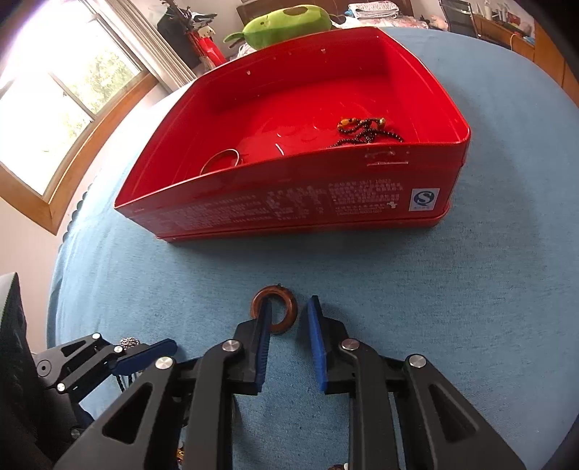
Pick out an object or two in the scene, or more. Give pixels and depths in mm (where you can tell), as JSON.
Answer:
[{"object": "red tin box", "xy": [308, 213], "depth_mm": 120}, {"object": "silver ring", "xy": [220, 159]}, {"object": "dark bead necklace", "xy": [366, 130]}, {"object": "small brown wooden ring", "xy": [285, 318]}, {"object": "blue cloth", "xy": [398, 289], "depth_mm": 109}, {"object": "green plush toy", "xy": [285, 21]}]

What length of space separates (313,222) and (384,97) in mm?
167

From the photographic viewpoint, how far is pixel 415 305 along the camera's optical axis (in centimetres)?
10.2

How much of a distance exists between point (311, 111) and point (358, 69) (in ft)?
0.307

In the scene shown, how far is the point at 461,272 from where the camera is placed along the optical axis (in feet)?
0.321

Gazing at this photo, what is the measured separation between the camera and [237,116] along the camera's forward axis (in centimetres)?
24.5

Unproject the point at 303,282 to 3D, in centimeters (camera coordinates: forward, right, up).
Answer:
(13.1, 0.8, -2.1)

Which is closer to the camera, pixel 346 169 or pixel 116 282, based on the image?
pixel 346 169

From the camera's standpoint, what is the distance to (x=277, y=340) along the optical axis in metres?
0.122

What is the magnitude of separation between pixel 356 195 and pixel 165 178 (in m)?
0.191

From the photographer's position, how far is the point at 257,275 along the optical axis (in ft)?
0.472

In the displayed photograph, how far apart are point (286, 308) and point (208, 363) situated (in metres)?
0.066

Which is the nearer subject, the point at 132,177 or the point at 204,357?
the point at 204,357

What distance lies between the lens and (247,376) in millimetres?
67

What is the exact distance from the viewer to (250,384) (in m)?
0.065

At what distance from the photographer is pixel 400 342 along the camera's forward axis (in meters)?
0.098

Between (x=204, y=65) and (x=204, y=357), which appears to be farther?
(x=204, y=65)

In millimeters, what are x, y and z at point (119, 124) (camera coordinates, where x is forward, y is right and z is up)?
(1050, -1206, 862)
